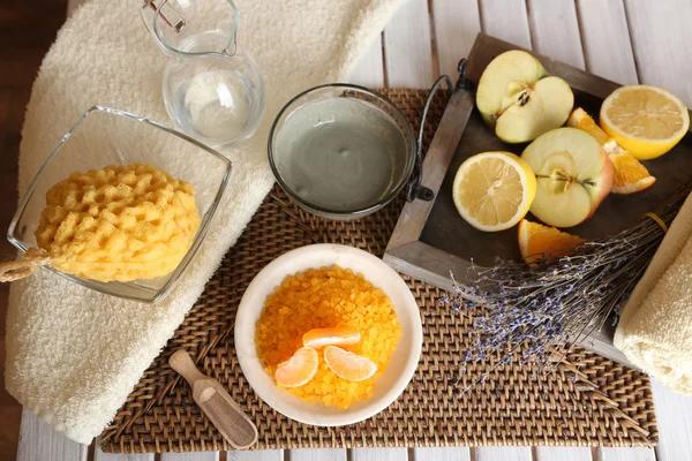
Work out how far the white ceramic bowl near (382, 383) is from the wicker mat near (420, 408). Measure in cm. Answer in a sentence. It comes to 4.5 cm.
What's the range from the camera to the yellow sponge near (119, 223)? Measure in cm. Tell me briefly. 61.7 cm, roughly.
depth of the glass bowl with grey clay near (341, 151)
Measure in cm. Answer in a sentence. It's 71.0 cm away.
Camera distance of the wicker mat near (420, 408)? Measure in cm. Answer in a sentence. The wicker mat near (420, 408) sits about 69.8 cm away.
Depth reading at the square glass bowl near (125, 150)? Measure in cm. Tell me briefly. 69.2 cm or so.
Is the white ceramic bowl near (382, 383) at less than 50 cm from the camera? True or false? False.
